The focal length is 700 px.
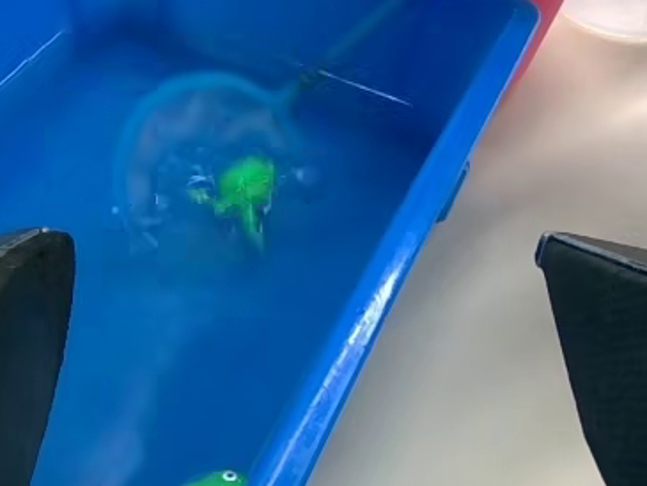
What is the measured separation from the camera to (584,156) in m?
0.340

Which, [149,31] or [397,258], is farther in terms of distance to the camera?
[149,31]

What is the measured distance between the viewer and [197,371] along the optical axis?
21.3 centimetres

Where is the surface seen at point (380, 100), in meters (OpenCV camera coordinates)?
(0.021, -0.055, 0.278)

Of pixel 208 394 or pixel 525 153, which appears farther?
pixel 525 153

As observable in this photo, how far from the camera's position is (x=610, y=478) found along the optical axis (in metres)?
0.084

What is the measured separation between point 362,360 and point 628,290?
8.9 centimetres

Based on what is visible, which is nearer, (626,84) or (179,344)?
(179,344)

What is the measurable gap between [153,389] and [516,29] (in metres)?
0.172

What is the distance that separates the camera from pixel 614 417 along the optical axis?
0.084 m

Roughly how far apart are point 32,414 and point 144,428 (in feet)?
0.422

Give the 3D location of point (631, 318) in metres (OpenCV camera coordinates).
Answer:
(0.034, 0.009, 0.080)

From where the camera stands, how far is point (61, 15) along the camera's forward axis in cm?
27.8

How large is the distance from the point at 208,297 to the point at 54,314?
0.142m

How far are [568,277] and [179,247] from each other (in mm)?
165

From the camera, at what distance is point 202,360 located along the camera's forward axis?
21.5cm

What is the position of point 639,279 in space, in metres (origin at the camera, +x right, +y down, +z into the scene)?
(0.034, 0.004, 0.078)

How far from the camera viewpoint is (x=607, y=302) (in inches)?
3.35

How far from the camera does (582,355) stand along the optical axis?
0.304ft

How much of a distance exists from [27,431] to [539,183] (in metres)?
0.284

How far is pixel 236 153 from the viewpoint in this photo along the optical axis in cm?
26.7
